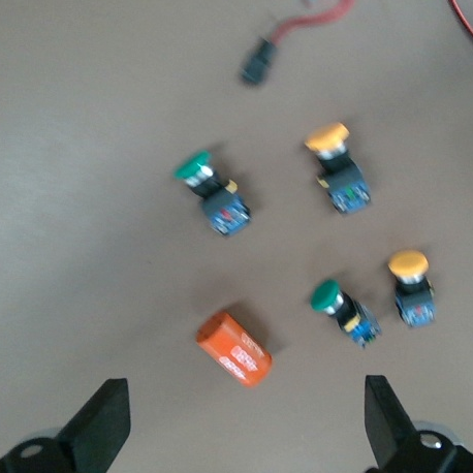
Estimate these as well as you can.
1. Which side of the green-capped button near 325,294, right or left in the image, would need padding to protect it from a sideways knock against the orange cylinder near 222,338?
Left
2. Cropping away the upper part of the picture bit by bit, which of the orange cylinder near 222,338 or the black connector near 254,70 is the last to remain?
The orange cylinder
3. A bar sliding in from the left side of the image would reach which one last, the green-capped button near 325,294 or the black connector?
The green-capped button
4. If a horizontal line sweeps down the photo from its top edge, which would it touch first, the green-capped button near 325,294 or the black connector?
The black connector
